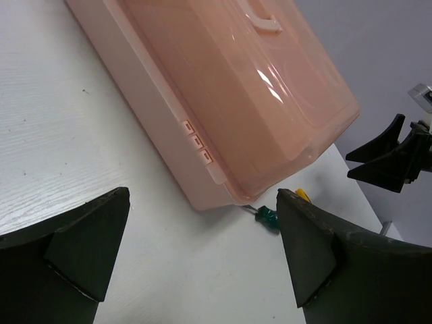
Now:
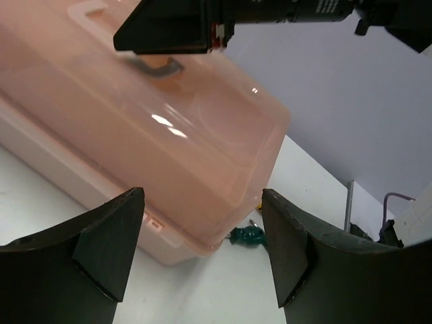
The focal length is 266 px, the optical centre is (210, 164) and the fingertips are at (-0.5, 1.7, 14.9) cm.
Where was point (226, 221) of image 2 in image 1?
[273, 173]
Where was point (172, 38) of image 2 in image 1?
out of view
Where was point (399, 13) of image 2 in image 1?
out of view
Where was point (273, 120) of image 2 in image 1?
[341, 107]
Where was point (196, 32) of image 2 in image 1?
out of view
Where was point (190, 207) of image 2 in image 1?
[244, 149]
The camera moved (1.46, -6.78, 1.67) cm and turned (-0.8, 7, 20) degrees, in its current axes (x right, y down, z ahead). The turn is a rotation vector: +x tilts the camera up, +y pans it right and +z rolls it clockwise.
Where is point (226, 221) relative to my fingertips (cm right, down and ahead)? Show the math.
Same point in image 1: (273, 173)
Lens distortion: small
With the camera's turn undone = (273, 173) rotated by (0.8, -7, -20) degrees = (239, 153)
Parallax in y = 153 − 221 = -68 px
Pixels from centre = 153 − 164 = -11 px
Depth = (focal length × move down − pixels from centre × move ahead) ÷ parallax = (266 × (-6.78) − (-11) × 1.67) ÷ (-68) = (-1803.48 − (-18.37)) ÷ (-68) = -1785.11 ÷ (-68) = 26.3 cm
Right of the camera = (x − centre x) × depth ÷ focal length = (226 − 210) × 26.3 ÷ 266 = 1.6 cm
Down from the camera = (y − centre y) × depth ÷ focal length = (221 − 164) × 26.3 ÷ 266 = 5.6 cm
Offset = (right, down, depth) − fingertips = (1.6, 5.6, 26.3) − (-0.5, 1.7, 14.9) = (2.1, 3.9, 11.4) cm
If I closed now, would that point be between the fingertips? no
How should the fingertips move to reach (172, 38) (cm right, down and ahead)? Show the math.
Same point in image 1: out of view, so can't triangulate
Depth by eye ≈ 21.8 cm
Right of the camera = (x − centre x) × depth ÷ focal length = (172 − 210) × 21.8 ÷ 266 = -3.1 cm
Down from the camera = (y − centre y) × depth ÷ focal length = (38 − 164) × 21.8 ÷ 266 = -10.3 cm
Offset = (right, down, depth) − fingertips = (-3.1, -10.3, 21.8) − (-0.5, 1.7, 14.9) = (-2.6, -12.0, 6.9) cm
If I closed now, would that point be between the fingertips? no
